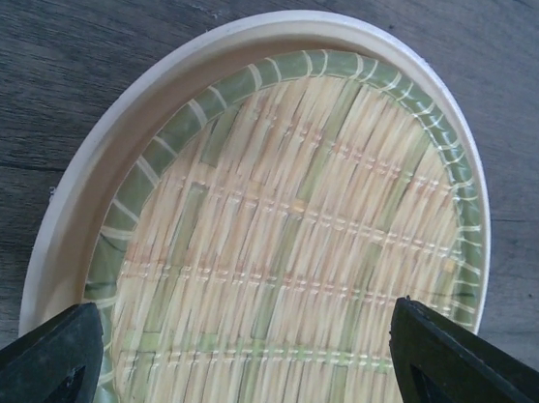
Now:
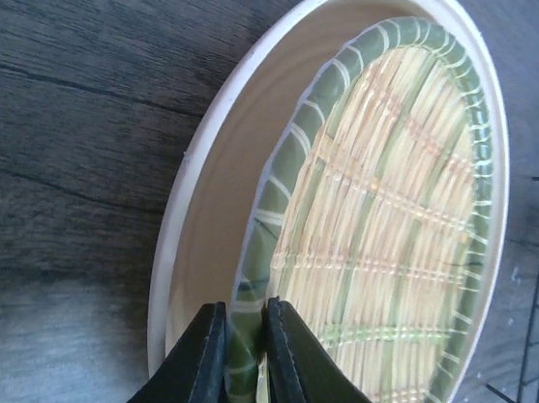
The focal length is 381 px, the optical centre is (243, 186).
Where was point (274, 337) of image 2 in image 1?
on the gripper
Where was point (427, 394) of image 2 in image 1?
out of view
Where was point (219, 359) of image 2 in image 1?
on the gripper
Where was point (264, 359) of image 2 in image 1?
on the gripper
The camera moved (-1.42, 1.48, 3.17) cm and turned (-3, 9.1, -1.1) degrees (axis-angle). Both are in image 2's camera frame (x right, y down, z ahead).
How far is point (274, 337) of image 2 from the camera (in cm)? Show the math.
Match in image 1: it moves with the camera, so can't triangulate
Depth by eye ≈ 7.1 cm
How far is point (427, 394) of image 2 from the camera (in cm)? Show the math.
Match in image 1: out of view, so can't triangulate
Depth by eye ≈ 19.5 cm
